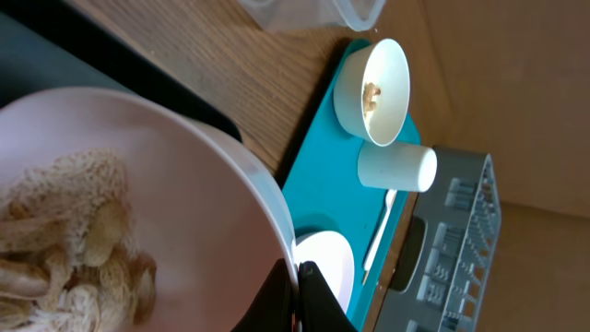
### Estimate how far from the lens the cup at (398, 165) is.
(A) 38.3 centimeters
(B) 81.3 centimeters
A

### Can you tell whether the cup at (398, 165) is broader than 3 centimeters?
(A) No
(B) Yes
B

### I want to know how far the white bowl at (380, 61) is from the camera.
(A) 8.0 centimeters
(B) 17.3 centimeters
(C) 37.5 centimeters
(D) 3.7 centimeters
C

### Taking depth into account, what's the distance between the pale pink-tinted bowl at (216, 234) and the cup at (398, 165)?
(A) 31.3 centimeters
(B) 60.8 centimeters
A

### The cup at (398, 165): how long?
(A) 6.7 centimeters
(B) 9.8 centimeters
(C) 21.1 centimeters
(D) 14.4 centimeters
B

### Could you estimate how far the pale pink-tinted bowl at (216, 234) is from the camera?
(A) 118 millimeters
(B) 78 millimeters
A

